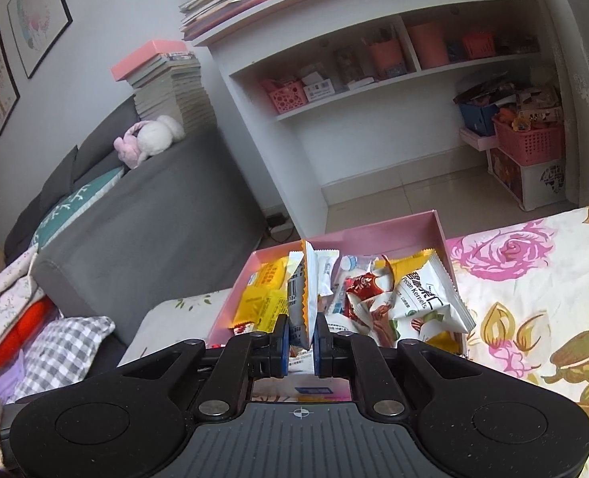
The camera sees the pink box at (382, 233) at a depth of 34.6 centimeters.
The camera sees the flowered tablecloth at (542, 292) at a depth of 20.8 centimeters.
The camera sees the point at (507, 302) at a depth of 22.4 centimeters.
